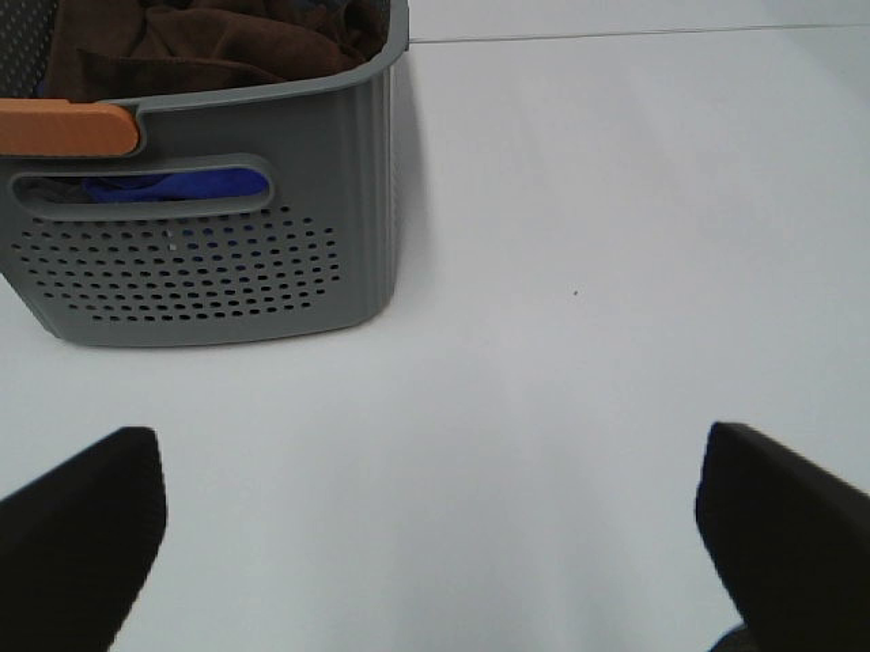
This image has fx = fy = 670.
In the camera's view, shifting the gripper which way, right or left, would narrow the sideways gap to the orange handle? left
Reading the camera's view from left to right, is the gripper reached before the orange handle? no
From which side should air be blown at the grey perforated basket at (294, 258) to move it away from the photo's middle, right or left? right
